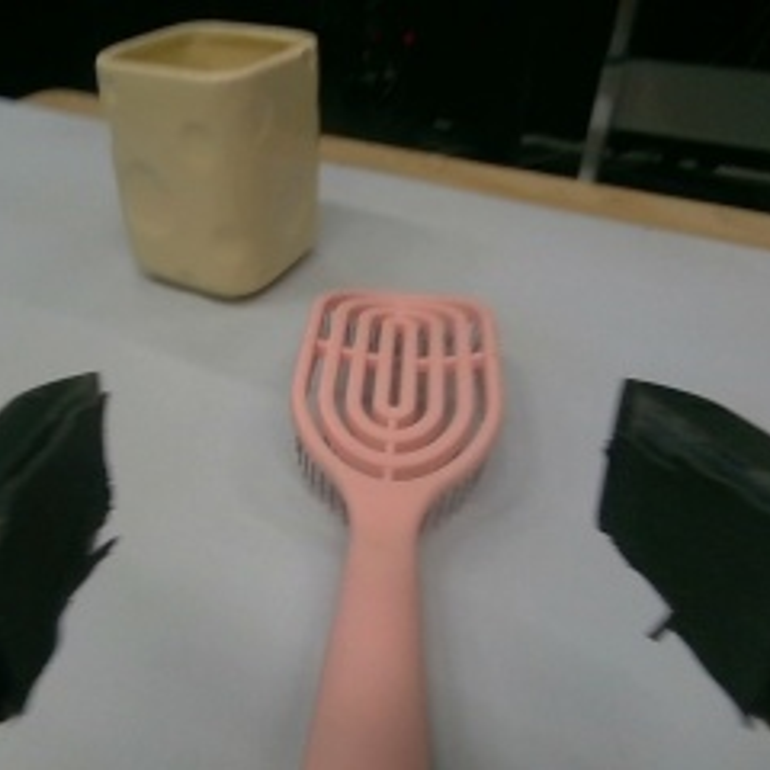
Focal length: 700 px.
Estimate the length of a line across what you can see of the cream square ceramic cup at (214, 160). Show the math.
True size ≈ 9.7 cm
Endpoints: (113, 160), (316, 160)
Size in the image = 316 − 113 = 203 px
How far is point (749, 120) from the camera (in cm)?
144.0
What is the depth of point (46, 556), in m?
0.074
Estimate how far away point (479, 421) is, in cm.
25.0
